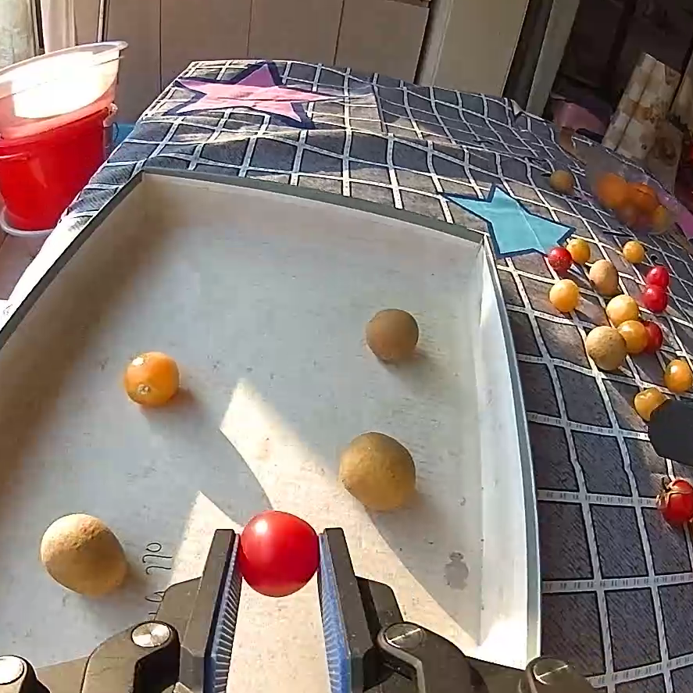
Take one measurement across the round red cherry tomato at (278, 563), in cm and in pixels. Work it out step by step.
Physical span ~ 2.1 cm
Endpoints: (278, 511), (278, 597)
Span in the image = 597 - 511 = 86 px
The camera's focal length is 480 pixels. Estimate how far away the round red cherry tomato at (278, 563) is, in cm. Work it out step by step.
Depth = focal length * physical span / span in the image = 480 * 2.1 / 86 = 11.7 cm
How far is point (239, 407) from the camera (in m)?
0.20
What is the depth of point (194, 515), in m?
0.17
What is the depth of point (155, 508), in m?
0.17
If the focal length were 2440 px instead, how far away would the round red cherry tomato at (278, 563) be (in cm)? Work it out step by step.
Depth = focal length * physical span / span in the image = 2440 * 2.1 / 86 = 59.6 cm
